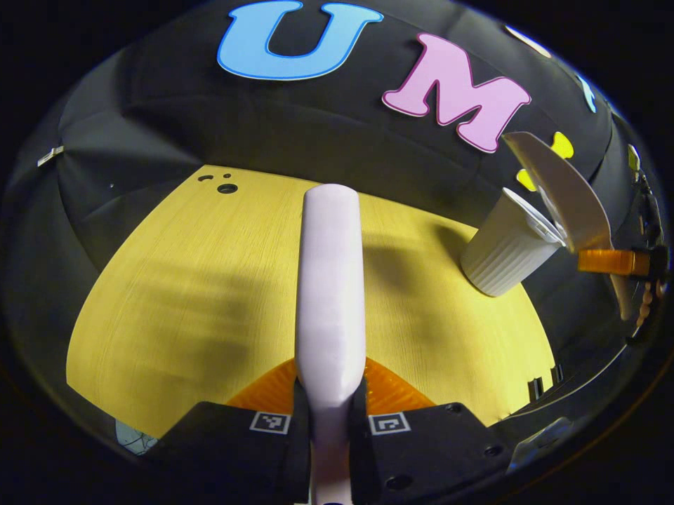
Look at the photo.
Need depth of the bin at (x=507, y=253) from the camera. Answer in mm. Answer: 404 millimeters.
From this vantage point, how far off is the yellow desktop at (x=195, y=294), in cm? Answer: Approximately 28.6 centimeters.
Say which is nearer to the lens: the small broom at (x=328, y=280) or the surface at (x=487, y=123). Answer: It's the small broom at (x=328, y=280).
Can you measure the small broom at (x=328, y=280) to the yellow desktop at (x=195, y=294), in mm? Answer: Estimated: 275 millimeters.
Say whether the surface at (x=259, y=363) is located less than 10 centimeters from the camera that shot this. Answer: no
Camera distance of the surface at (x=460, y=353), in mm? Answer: It's 328 millimeters away.
